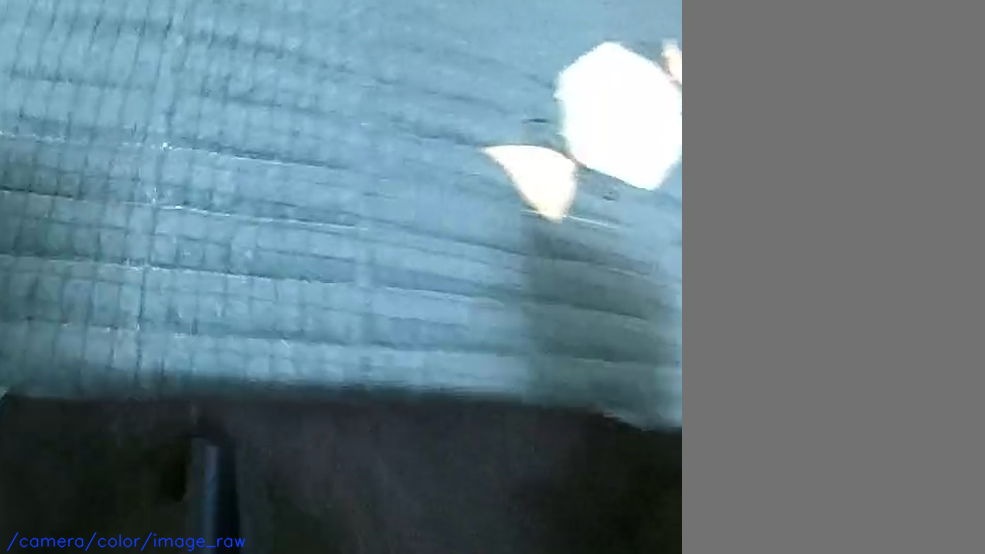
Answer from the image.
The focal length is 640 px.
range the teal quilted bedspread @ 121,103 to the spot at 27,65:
3.3 centimetres
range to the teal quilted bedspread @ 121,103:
18.0 centimetres
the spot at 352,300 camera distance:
19.5 centimetres
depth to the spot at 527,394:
21.6 centimetres
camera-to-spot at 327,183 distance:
20.1 centimetres
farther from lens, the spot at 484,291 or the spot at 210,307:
the spot at 484,291
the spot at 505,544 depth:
16.0 centimetres
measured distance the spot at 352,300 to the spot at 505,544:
8.5 centimetres
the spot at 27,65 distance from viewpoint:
17.1 centimetres
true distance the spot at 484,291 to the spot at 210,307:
9.5 centimetres
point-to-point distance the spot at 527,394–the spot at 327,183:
10.0 centimetres
